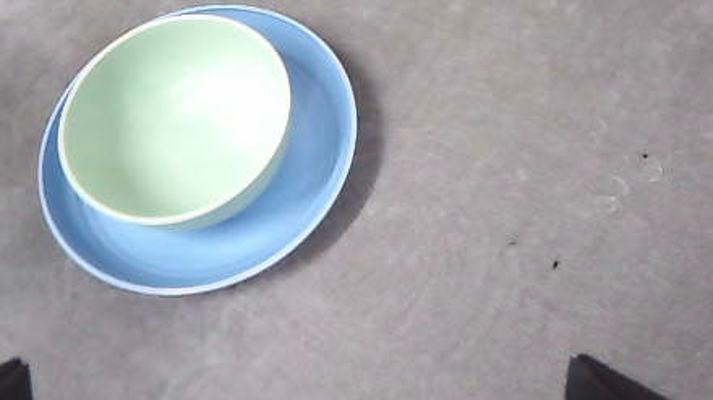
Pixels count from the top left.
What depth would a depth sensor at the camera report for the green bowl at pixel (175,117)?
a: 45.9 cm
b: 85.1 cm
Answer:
a
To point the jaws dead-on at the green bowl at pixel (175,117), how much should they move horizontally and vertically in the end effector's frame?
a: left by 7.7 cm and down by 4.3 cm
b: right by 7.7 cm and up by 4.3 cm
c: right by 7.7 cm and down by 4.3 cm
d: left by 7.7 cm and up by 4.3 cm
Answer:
a
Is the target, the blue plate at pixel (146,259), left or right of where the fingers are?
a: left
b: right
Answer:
a
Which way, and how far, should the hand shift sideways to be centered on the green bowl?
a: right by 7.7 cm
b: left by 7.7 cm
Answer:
b
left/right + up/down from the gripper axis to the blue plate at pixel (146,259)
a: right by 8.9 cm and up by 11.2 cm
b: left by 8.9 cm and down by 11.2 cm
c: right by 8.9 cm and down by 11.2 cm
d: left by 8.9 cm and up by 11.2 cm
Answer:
b
